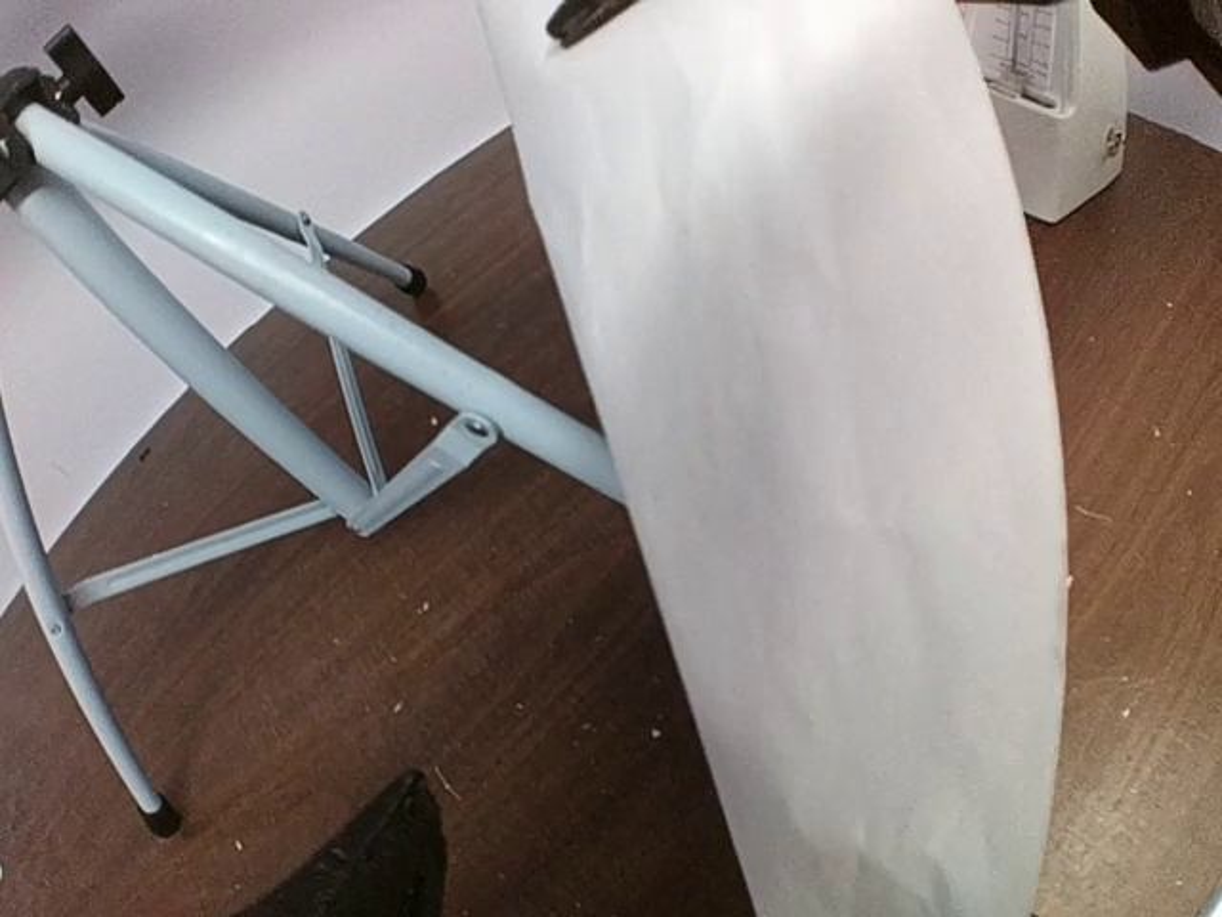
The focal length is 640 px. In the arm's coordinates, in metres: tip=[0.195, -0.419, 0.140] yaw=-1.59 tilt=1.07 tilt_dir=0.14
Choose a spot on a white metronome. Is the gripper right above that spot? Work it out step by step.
White metronome: at (1051, 56)
Spot straight below the gripper: (736, 845)
Error right in the image ~ 0.218 m
Error up in the image ~ 0.306 m
Image right, in the arm's axes = (cos(yaw), sin(yaw)) = (cos(-1.59), sin(-1.59)) = (-0.019, -1.000)
Image up, in the arm's axes = (-sin(yaw), cos(yaw)) = (1.000, -0.019)
Move = error right * image right + error up * image up = 0.218 * (-0.019, -1.000) + 0.306 * (1.000, -0.019) = (0.302, -0.224) m
Goal = tip + move = (0.195, -0.419) + (0.302, -0.224) = (0.497, -0.643) m
Distance to move = sqrt(0.302**2 + (-0.224)**2) = 0.376 m
Lined up (within 0.02 m)? 0.376 >= 0.02, so no
